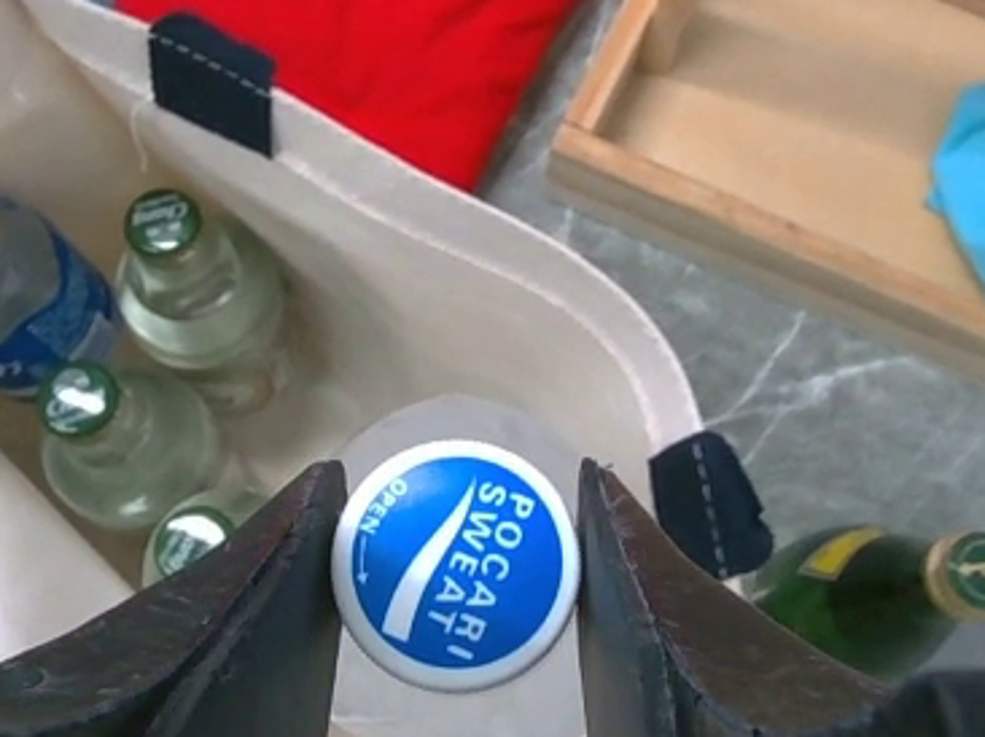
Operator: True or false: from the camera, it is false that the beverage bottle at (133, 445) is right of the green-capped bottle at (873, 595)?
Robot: true
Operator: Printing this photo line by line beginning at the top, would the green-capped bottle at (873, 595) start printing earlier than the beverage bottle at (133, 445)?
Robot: no
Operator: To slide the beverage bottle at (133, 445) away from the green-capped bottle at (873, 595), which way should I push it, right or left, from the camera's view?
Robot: left
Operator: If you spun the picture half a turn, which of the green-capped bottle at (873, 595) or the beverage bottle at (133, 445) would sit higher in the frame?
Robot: the green-capped bottle
